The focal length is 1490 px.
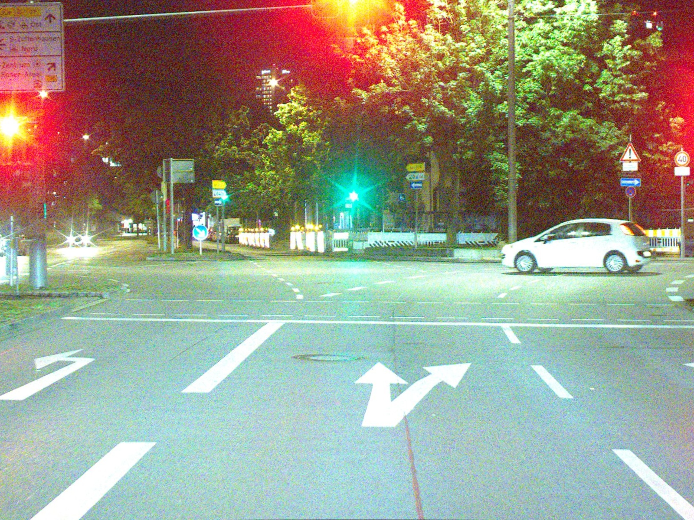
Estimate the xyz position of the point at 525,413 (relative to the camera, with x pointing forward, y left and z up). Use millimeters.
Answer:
(12186, -1458, -1252)

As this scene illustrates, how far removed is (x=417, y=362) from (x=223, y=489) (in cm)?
794

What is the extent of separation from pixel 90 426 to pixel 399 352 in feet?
23.2

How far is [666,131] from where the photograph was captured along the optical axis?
61186mm

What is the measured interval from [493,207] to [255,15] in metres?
39.5

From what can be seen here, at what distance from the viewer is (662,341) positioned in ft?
64.0

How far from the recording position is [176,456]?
32.4 feet

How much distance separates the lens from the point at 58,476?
907cm

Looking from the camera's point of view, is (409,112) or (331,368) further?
(409,112)

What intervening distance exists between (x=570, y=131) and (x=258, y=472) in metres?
52.4

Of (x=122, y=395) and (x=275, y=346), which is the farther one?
(x=275, y=346)

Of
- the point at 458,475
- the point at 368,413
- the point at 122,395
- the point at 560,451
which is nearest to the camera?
the point at 458,475

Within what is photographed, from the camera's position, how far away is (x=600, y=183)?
63.0 metres

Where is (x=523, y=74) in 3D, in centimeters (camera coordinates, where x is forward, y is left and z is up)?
(5524, -657, 685)

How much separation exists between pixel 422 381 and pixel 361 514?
663 cm

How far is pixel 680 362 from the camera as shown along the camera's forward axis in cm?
1680

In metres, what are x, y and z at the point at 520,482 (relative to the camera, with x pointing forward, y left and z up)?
(8.95, -1.04, -1.33)

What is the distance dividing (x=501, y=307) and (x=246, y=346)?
9.55 m

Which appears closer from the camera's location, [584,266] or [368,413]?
[368,413]

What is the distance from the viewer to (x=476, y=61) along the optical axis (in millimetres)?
57235

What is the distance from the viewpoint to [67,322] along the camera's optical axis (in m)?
22.6

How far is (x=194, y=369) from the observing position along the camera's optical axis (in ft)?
51.0

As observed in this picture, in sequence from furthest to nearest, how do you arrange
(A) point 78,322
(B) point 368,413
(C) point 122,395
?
(A) point 78,322, (C) point 122,395, (B) point 368,413
